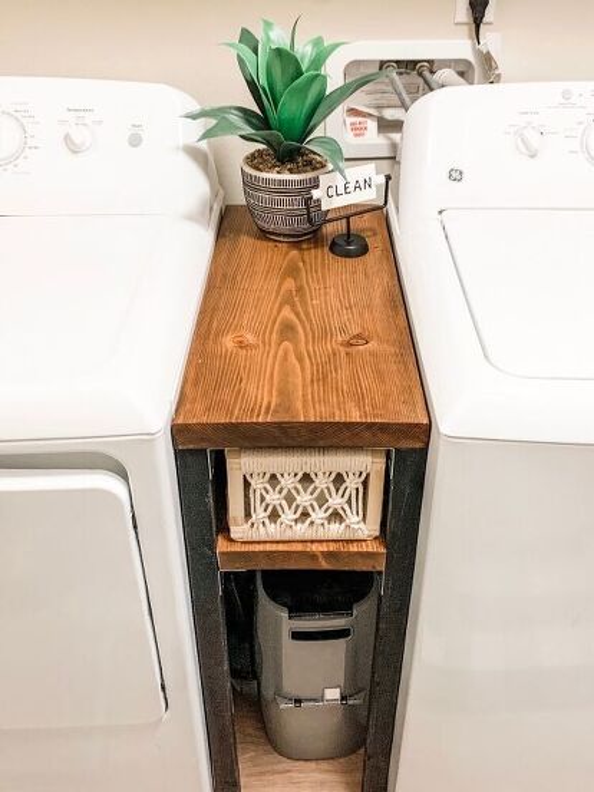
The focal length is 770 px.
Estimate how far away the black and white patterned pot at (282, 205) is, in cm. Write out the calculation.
Endpoints: (240, 173), (324, 173)
Physical size ≈ 12.3 cm
Size in the image = 324 - 240 = 84 px
Distance = focal length * physical size / size in the image = 770 * 12.3 / 84 = 112.8 cm
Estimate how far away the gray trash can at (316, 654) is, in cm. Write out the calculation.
Endpoints: (316, 570), (316, 761)
Physical size ≈ 30.7 cm
Size in the image = 761 - 570 = 191 px
Distance = focal length * physical size / size in the image = 770 * 30.7 / 191 = 123.8 cm
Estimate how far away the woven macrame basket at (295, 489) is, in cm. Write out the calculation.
Endpoints: (226, 495), (383, 495)
Physical size ≈ 18.8 cm
Size in the image = 383 - 226 = 157 px
Distance = focal length * physical size / size in the image = 770 * 18.8 / 157 = 92.2 cm
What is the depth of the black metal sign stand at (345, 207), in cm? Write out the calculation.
Endpoints: (350, 168), (349, 258)
Physical size ≈ 13.5 cm
Size in the image = sqrt((350 - 349)^2 + (258 - 168)^2) = 90 px
Distance = focal length * physical size / size in the image = 770 * 13.5 / 90 = 115.5 cm
